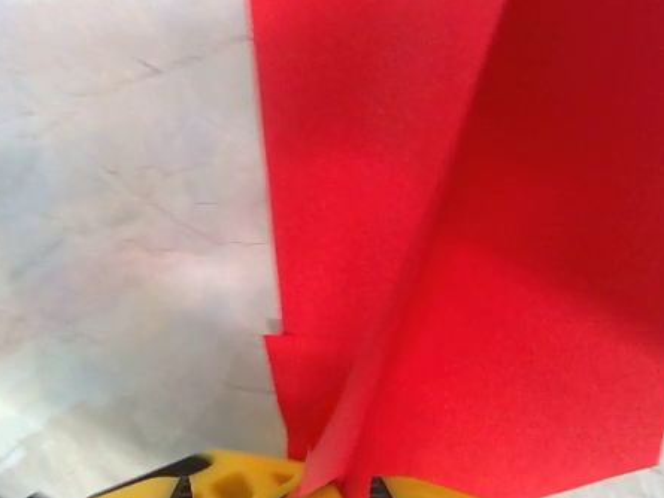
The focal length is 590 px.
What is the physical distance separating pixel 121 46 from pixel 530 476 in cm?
15.6

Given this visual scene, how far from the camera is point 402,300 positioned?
14.3 centimetres

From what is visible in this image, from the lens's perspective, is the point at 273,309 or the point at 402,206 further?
the point at 273,309

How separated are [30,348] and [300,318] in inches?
6.35

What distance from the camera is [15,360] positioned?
26.7cm

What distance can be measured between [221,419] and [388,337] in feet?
0.26

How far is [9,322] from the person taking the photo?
258 mm

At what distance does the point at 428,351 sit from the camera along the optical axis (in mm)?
144

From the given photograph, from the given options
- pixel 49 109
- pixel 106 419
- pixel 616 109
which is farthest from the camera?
pixel 106 419

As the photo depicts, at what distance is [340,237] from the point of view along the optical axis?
0.15 m

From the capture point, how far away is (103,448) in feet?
0.82

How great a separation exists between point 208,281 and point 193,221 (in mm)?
19

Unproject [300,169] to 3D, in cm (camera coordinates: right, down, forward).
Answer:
(-0.8, -2.0, 14.6)

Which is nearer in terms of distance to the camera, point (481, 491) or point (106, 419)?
point (481, 491)

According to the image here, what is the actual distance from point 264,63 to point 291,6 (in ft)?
0.05

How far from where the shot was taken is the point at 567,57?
110 mm

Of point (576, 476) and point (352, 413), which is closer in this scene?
point (576, 476)

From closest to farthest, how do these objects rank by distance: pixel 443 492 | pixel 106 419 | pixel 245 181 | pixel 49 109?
1. pixel 443 492
2. pixel 245 181
3. pixel 49 109
4. pixel 106 419

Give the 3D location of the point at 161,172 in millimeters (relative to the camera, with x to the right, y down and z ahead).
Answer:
(-51, -23, 173)

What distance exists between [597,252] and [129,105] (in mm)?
130

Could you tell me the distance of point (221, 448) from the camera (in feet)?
0.67

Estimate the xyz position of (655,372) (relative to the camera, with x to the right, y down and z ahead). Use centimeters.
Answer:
(6.3, 2.4, 12.0)

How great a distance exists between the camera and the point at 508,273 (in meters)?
0.13
